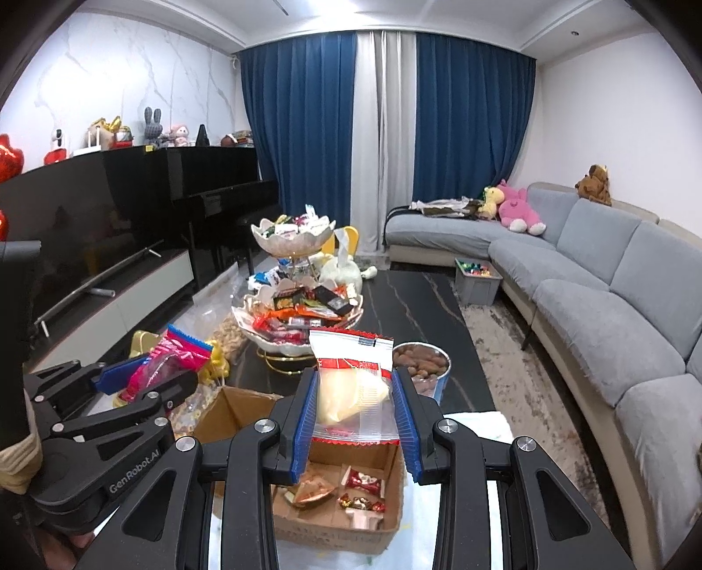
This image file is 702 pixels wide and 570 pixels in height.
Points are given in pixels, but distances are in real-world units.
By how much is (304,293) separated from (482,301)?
1364 mm

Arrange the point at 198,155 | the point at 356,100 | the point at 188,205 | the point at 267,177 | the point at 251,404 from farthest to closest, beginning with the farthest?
the point at 267,177 > the point at 356,100 > the point at 198,155 > the point at 188,205 > the point at 251,404

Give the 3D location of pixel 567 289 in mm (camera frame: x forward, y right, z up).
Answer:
(894, 904, 55)

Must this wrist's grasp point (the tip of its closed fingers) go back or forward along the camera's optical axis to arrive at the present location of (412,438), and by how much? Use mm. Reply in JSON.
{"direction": "back", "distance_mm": 56}

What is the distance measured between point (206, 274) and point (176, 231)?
17.18 inches

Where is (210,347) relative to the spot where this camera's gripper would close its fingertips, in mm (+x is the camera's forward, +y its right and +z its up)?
(33, -98, 6)

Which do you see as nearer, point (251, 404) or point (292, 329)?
point (251, 404)

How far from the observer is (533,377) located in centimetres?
103.2

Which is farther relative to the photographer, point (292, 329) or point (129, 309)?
point (129, 309)

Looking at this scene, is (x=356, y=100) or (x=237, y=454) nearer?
(x=237, y=454)

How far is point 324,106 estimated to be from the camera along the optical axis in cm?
204.8

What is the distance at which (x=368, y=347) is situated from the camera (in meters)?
0.134

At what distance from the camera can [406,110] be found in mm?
2051

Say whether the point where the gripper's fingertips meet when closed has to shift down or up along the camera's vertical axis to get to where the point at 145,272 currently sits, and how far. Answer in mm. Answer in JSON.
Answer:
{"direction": "up", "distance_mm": 202}

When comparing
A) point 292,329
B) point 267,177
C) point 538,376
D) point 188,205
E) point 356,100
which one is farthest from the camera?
point 267,177

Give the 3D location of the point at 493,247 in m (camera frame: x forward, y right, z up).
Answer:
(1.616, 0.920, 0.367)

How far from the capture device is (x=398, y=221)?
1906 millimetres

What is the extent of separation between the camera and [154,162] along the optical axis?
1239 mm

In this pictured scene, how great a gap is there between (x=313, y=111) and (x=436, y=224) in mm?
1619

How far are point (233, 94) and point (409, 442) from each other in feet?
10.954

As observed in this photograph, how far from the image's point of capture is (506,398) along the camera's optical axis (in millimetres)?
951

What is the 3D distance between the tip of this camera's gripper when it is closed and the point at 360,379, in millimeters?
14

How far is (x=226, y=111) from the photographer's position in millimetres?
2088

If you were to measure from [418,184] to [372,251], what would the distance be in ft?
2.659

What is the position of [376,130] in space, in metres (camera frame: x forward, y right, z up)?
(2.119, 0.196, 1.567)

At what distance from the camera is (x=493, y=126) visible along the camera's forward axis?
1954 millimetres

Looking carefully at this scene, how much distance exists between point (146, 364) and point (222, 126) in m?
2.959
